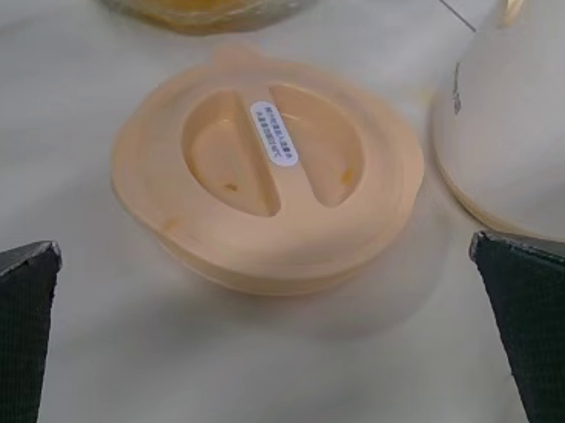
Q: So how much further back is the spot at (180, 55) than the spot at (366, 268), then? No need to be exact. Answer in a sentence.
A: That's about 7 centimeters.
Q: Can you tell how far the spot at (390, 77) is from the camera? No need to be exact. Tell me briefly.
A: 36 centimeters or so.
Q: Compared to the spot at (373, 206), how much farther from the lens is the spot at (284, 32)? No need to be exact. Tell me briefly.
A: Around 10 centimeters deeper.
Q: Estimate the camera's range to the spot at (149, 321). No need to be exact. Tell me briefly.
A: Approximately 23 centimeters.
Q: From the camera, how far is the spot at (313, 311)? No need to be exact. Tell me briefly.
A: About 25 centimeters.
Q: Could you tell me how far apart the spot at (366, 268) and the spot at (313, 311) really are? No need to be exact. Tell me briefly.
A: Roughly 3 centimeters in a straight line.
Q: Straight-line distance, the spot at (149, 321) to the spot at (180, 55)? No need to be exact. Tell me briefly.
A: Estimated: 16 centimeters.
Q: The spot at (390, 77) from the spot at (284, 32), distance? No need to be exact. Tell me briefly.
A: About 7 centimeters.
